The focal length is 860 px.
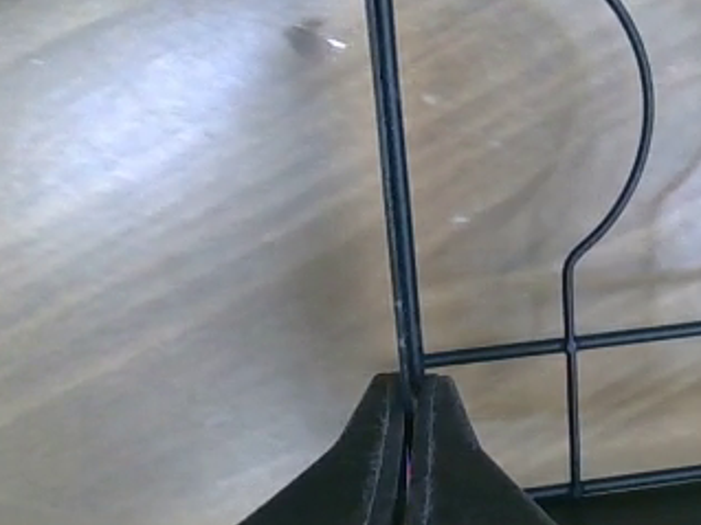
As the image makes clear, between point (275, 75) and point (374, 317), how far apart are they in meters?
0.06

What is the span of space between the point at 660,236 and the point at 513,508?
12.4cm

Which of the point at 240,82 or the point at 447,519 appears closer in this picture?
the point at 447,519

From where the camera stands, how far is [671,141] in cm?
18.9

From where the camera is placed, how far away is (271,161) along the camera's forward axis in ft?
0.63

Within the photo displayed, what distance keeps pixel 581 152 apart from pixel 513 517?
0.12 metres

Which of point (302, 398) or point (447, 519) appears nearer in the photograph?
point (447, 519)

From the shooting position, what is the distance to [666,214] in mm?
192

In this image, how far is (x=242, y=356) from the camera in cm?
20.1

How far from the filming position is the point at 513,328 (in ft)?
0.65

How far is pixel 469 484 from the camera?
9.5cm

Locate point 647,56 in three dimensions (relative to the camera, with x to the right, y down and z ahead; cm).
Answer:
(6.6, -4.6, 18.5)

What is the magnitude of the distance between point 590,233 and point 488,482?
0.364 feet

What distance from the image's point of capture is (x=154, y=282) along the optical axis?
0.20m

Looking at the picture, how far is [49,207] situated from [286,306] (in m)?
0.06

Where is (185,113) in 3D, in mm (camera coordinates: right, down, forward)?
(-35, -32, 191)

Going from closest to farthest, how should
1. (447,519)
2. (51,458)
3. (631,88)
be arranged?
(447,519), (631,88), (51,458)

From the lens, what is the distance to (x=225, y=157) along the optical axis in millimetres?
192

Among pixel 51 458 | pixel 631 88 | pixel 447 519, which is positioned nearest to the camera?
pixel 447 519

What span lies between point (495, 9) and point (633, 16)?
0.03 metres

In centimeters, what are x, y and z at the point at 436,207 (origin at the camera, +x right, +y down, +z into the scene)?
(1.9, -1.2, 19.3)

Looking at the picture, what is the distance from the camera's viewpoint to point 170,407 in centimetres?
20.4
